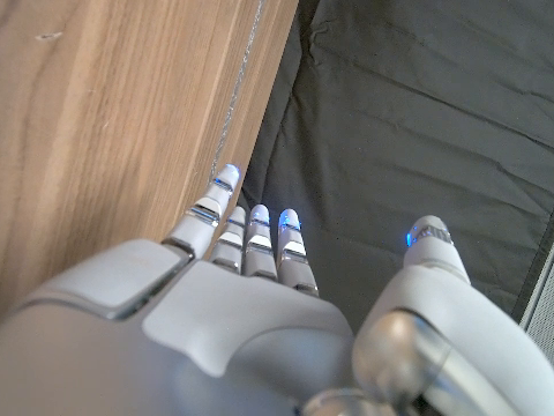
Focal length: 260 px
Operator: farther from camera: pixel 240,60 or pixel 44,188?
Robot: pixel 240,60
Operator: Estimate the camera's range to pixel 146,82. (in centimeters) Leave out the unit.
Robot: 19.5
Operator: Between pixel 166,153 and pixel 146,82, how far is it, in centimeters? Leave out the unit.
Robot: 6.9
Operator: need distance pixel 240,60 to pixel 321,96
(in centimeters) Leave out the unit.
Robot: 31.9
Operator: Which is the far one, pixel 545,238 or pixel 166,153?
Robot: pixel 545,238
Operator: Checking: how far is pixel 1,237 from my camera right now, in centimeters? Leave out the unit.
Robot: 12.8
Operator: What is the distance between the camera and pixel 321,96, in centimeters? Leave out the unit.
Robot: 64.1
